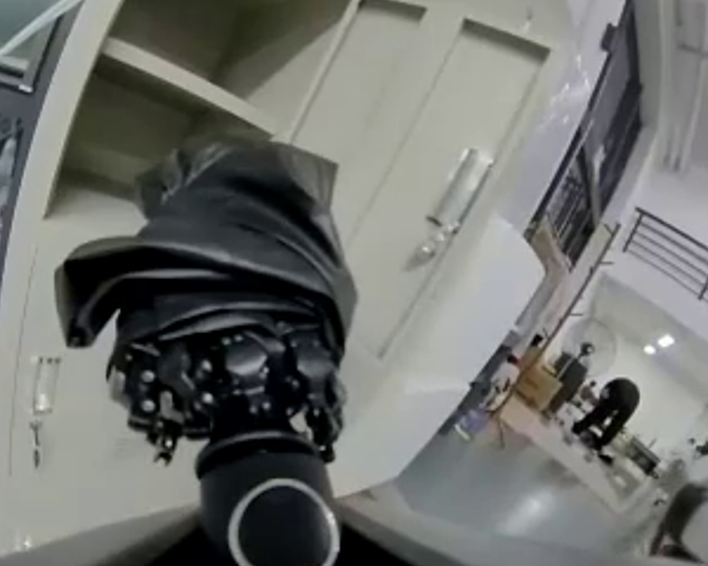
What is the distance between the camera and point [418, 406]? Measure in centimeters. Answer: Approx. 113.8 cm.
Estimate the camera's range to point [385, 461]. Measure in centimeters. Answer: Approx. 123.5 cm.
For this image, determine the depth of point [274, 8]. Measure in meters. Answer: Approx. 0.586 m.
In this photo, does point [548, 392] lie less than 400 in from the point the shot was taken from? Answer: Yes.
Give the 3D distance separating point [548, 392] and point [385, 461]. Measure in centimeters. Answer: Approx. 389.7 cm.
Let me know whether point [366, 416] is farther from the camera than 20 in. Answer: Yes.
